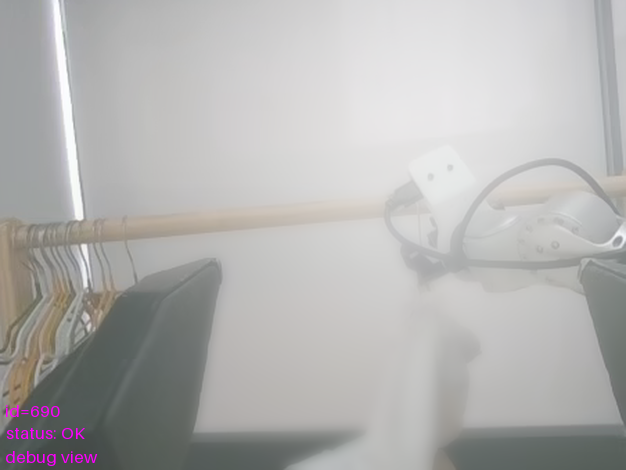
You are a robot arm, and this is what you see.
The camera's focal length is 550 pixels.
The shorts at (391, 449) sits 21.2 in from the camera.
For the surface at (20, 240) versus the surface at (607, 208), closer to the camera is the surface at (607, 208).
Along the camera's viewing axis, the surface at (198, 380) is 3.5 in out.
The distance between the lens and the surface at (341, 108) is 40.8 in.
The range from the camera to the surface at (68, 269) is 28.4 in.
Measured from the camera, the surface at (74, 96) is 45.8 in away.
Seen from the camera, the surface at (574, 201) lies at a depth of 14.8 in.
